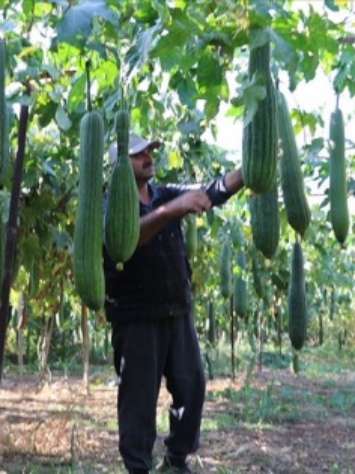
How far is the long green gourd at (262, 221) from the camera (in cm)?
259.8
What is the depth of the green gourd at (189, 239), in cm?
609.4
